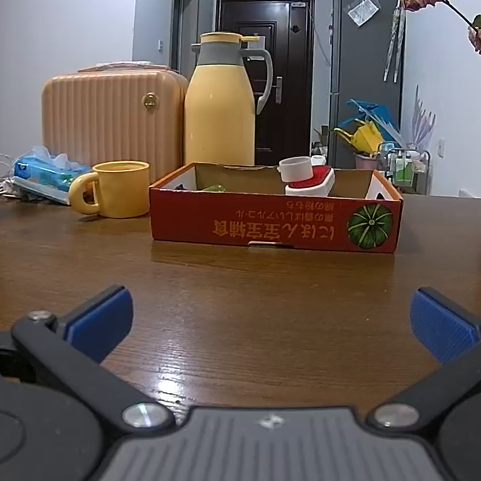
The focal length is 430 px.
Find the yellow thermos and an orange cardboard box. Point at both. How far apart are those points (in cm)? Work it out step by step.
Yellow thermos: pixel (221, 103), depth ≈ 77.1 cm
Orange cardboard box: pixel (272, 229), depth ≈ 54.0 cm
Difference across the image ≈ 22.9 cm
Depth difference = 77.1 - 54.0 = 23.1 cm
Straight-line distance = sqrt(difference across the image^2 + depth difference^2) = sqrt(22.9^2 + 23.1^2) = 32.5 cm
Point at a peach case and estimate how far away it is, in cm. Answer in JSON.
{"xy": [111, 116], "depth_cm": 78.1}
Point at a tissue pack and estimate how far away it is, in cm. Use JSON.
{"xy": [47, 171], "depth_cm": 68.9}
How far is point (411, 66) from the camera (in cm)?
284.9
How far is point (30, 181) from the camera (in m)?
0.694
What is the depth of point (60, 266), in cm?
44.9
